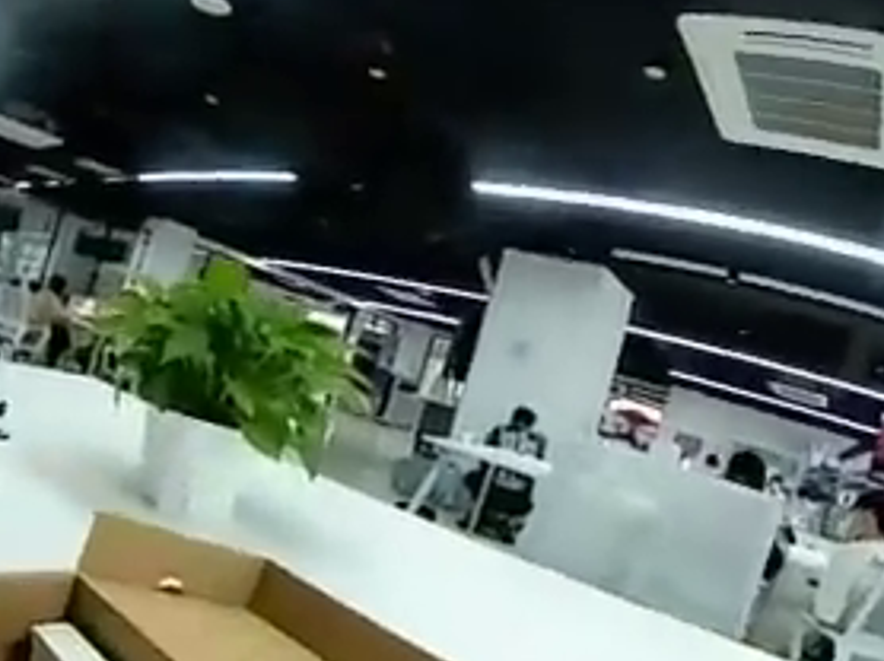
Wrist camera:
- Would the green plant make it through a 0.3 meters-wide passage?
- Yes
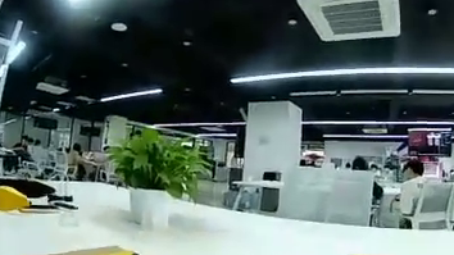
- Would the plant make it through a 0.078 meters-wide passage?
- No
